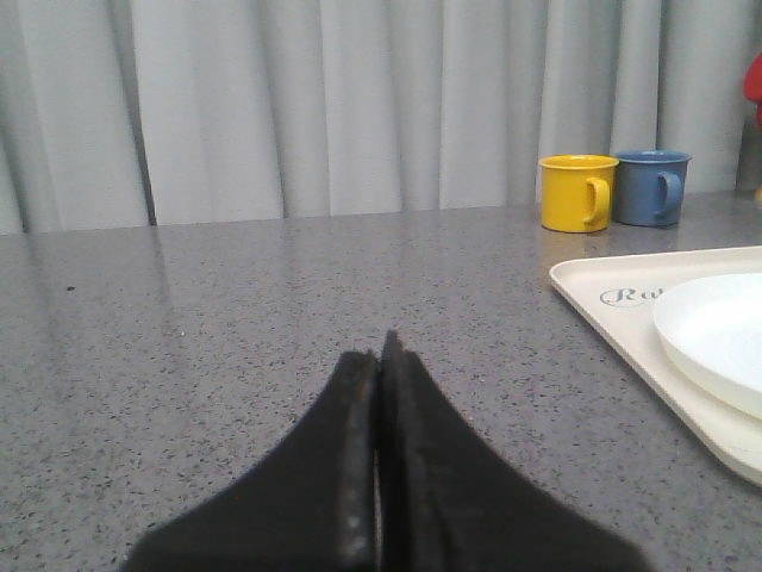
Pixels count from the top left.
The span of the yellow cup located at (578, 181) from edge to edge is 0.071 m.
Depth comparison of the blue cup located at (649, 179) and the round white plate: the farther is the blue cup.
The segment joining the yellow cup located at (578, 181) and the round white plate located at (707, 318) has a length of 0.233 m.
